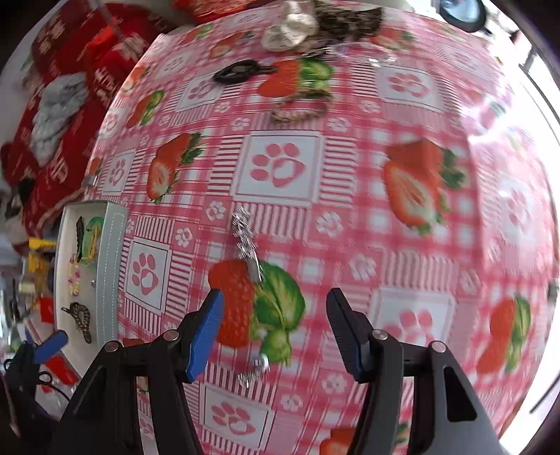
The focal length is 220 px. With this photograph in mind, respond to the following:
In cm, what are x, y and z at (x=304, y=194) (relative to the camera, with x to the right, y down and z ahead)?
(2.4, -3.5, 16.6)

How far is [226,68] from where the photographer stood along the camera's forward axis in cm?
20.9

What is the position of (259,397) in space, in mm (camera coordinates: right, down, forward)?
(-13, 136, 148)

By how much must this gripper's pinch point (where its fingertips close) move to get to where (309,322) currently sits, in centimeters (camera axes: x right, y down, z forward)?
(2.5, 2.5, 2.0)

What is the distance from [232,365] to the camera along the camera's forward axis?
0.523 feet

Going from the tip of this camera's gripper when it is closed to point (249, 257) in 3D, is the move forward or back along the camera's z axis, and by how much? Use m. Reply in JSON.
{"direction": "forward", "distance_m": 0.039}

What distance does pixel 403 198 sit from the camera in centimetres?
14.3

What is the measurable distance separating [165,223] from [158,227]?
1.1cm

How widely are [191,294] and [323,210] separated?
134 millimetres

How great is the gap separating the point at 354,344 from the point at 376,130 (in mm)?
171

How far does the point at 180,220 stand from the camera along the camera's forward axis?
194mm

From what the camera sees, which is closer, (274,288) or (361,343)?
(361,343)

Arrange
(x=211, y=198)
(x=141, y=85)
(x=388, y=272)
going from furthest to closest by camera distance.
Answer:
1. (x=141, y=85)
2. (x=211, y=198)
3. (x=388, y=272)

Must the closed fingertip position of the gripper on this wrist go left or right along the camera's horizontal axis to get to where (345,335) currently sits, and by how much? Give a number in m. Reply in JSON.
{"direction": "right", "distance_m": 0.029}

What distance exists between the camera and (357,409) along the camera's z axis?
0.124m

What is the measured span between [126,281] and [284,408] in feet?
0.714

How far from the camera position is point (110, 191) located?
249 millimetres

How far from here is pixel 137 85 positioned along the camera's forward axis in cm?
30.3

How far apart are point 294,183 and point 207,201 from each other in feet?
0.267

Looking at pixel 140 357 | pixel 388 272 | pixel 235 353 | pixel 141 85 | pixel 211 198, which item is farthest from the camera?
pixel 141 85

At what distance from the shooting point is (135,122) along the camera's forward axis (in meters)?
0.263

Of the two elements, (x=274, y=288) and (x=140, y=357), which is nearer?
(x=140, y=357)

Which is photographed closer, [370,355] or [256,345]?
[370,355]

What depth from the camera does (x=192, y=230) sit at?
18.9cm

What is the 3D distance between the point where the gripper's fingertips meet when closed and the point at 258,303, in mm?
38

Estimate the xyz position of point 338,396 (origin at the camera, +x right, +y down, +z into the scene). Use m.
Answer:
(0.051, 0.124, 0.132)

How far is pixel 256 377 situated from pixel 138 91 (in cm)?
51.0
